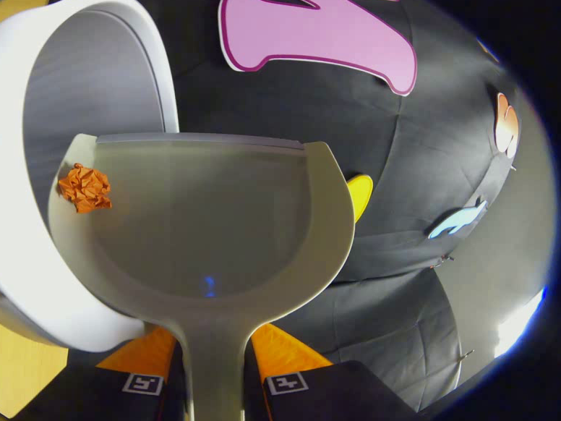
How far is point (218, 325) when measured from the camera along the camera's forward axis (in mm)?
104

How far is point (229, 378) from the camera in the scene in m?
0.077

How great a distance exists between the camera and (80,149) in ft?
0.389

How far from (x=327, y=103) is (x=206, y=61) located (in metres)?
0.178

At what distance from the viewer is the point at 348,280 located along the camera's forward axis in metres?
0.724

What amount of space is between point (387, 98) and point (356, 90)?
62 millimetres

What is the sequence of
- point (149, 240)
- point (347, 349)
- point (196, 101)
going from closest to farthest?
point (149, 240) < point (196, 101) < point (347, 349)

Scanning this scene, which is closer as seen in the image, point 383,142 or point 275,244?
point 275,244

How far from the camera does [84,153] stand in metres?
0.123

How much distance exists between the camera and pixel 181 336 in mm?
91

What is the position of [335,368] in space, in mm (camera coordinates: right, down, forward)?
(30, 72, 74)

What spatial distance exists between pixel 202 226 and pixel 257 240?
0.041 meters

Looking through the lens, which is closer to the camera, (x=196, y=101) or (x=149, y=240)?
(x=149, y=240)

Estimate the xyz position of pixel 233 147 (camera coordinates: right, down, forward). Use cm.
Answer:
(-3.4, -5.5, 17.0)

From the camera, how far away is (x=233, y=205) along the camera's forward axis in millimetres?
165

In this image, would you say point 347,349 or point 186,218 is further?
point 347,349

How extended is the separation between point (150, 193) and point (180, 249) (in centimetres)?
5.1

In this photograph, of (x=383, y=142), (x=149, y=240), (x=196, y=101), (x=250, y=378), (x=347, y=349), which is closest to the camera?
(x=250, y=378)

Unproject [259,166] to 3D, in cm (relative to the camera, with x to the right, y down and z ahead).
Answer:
(-1.5, -3.8, 17.5)

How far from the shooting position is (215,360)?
8.4cm

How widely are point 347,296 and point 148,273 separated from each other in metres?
0.695

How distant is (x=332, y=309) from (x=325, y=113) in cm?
61.3

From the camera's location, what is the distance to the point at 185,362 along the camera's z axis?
79mm
